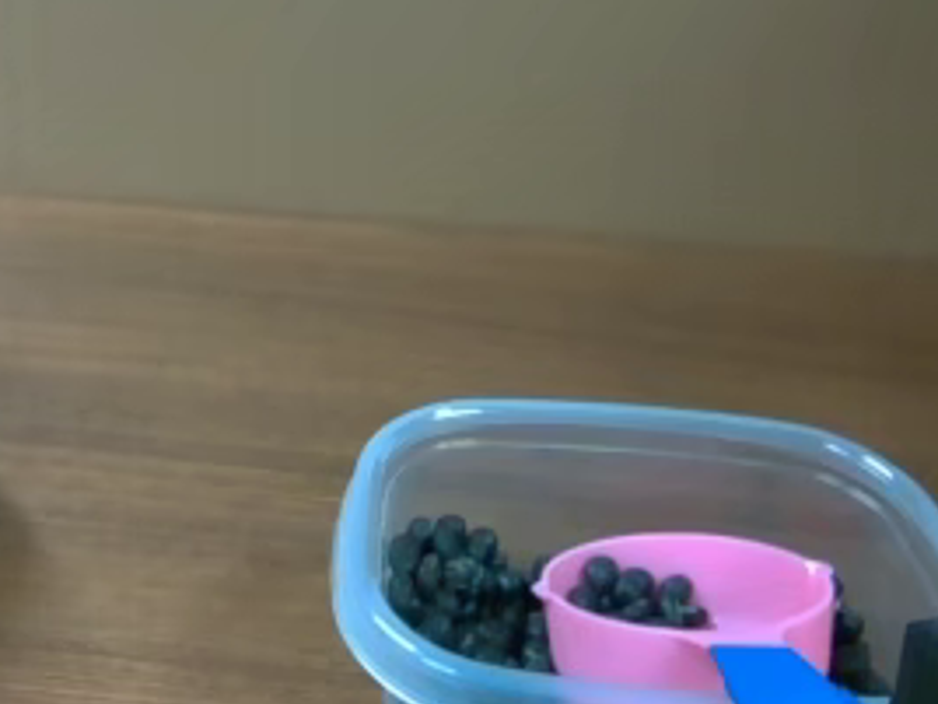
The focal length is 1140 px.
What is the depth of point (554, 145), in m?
0.616
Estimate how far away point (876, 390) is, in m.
0.505
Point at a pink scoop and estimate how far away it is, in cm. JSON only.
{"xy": [757, 586], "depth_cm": 31.8}
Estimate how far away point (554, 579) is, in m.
0.313
